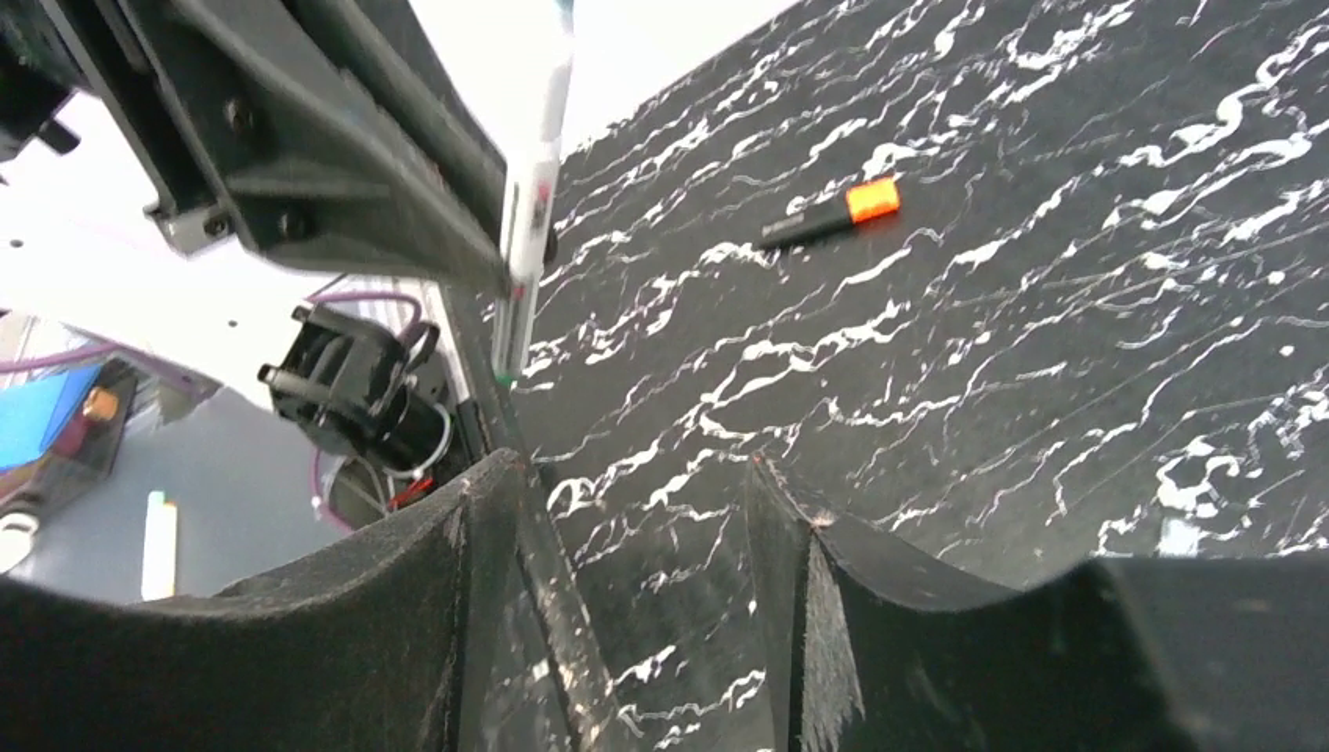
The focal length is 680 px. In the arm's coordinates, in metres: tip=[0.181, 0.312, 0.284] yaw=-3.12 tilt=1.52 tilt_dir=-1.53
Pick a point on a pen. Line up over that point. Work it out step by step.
Pen: pixel (870, 199)
Spot straight below the gripper: (842, 702)
Error right in the picture: about 0.080 m
Error up in the picture: about 0.327 m
Picture right, in the arm's axes = (cos(yaw), sin(yaw)) = (cos(-3.12), sin(-3.12)) = (-1.000, -0.022)
Picture up, in the arm's axes = (-sin(yaw), cos(yaw)) = (0.022, -1.000)
Move = error right * picture right + error up * picture up = 0.080 * (-1.000, -0.022) + 0.327 * (0.022, -1.000) = (-0.073, -0.329) m
Target = tip + move = (0.181, 0.312) + (-0.073, -0.329) = (0.108, -0.017) m
Distance to move = sqrt((-0.073)^2 + (-0.329)^2) = 0.337 m
Lined up before the move (within 0.02 m)? 0.337 >= 0.02, so no
